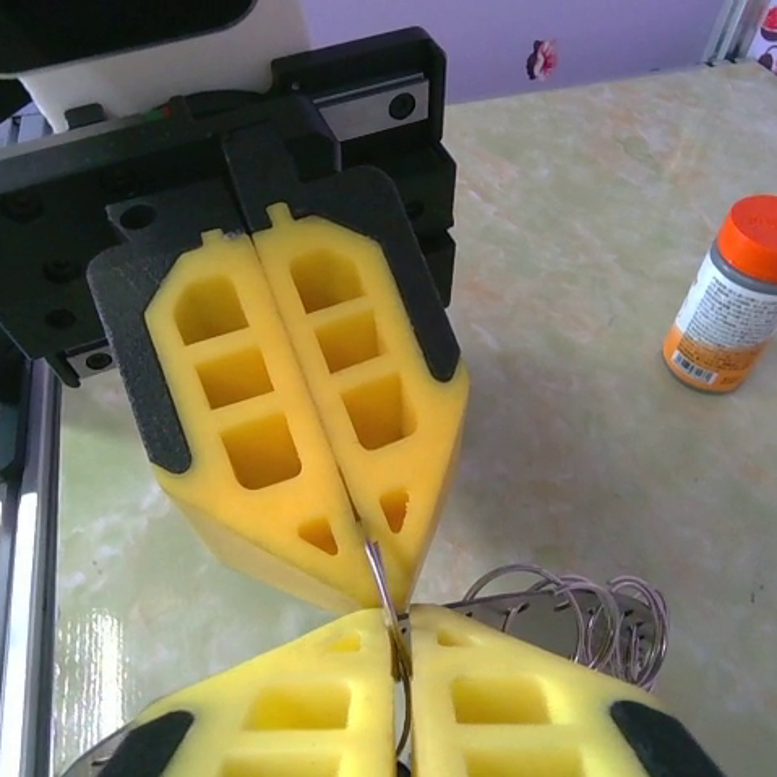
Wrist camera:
[request] From the jaws, how far left or right is the white label at pixel <725, 315> (inches)? Tell me briefly.
[reply] From here, 7.2 inches right.
[request] What's the horizontal offset of the orange-capped bottle at pixel <764, 258> from the tool tip in this view (inches)? Tell me briefly.
[reply] 7.3 inches right, more or less.
[request] Question for the scene: gripper goes 5 inches ahead in its facing direction — is the orange-capped bottle at pixel <764, 258> still beyond it? Yes or no?
[reply] yes
[request] Along the approach direction, how far must the gripper still advance to reach the white label at pixel <725, 315> (inches)? Tell me briefly.
[reply] Approximately 10.2 inches.
